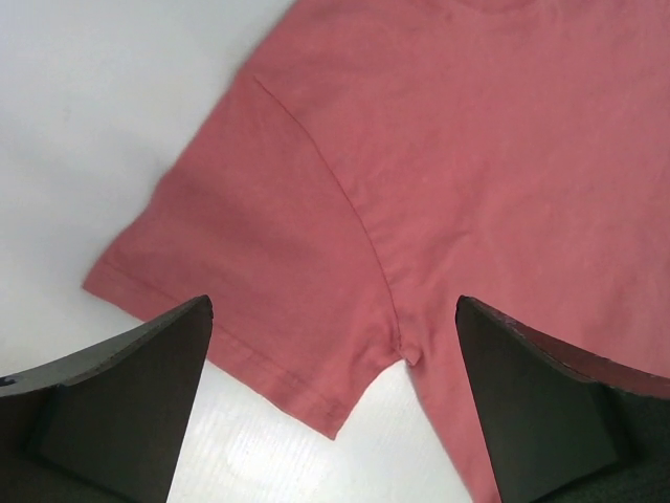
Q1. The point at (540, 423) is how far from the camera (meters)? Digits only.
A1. 0.088

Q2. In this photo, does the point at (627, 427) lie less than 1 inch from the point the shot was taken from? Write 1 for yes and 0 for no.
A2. 0

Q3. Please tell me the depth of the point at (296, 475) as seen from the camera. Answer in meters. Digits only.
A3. 0.282

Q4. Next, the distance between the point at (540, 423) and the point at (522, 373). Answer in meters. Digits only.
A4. 0.012

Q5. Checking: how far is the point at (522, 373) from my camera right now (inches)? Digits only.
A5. 3.8

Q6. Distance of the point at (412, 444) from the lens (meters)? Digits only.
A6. 0.307

